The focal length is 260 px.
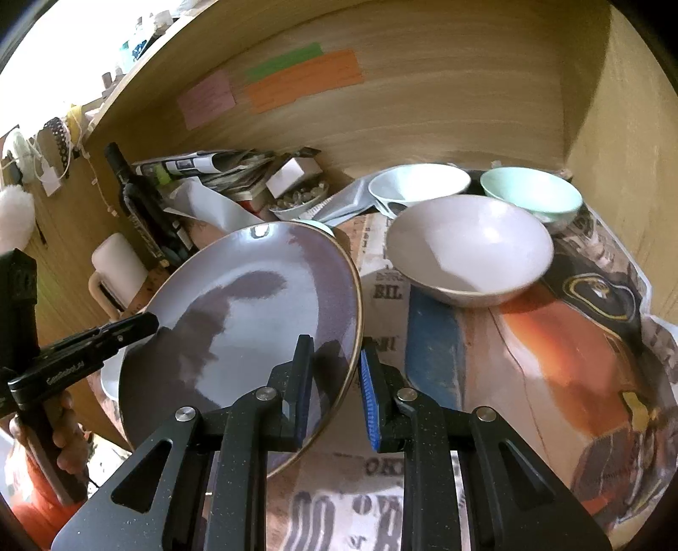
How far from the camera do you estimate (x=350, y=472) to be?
0.127 m

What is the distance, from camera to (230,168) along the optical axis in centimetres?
36.3

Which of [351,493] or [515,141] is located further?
[515,141]

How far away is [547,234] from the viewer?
15.9 centimetres

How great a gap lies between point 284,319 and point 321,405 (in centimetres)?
5.7

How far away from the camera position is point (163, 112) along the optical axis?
39.3 centimetres

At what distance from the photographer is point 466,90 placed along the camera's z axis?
24.8 cm

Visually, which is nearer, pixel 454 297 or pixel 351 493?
pixel 351 493

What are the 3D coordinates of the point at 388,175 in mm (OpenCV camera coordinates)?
(84, -157, 359)

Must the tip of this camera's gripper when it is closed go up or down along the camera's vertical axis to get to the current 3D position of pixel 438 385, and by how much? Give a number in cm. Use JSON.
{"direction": "down", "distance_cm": 3.2}

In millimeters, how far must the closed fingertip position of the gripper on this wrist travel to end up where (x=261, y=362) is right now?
38

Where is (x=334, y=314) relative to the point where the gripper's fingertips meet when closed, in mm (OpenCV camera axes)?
(0, -22, -9)

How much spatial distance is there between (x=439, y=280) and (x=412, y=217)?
6.7cm

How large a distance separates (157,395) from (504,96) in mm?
486

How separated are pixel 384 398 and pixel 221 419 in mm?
50

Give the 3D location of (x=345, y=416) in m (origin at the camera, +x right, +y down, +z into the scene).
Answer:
(0.010, 0.089, 0.160)

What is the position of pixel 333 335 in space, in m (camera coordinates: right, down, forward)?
(0.001, 0.023, 0.115)

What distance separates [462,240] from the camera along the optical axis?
242 millimetres

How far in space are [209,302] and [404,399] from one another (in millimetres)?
151

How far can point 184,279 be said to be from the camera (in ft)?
0.615

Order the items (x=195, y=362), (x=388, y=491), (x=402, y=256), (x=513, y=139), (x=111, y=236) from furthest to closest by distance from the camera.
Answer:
(x=111, y=236) → (x=513, y=139) → (x=402, y=256) → (x=195, y=362) → (x=388, y=491)

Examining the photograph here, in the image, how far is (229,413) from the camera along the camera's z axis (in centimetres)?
6.6

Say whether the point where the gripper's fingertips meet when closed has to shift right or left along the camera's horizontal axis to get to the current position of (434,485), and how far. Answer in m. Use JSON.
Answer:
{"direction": "right", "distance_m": 0.022}

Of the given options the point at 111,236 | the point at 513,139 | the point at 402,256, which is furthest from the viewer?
the point at 111,236

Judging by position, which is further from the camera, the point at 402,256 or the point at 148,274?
the point at 148,274

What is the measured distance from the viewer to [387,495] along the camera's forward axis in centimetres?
11.0

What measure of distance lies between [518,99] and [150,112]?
2.181 feet
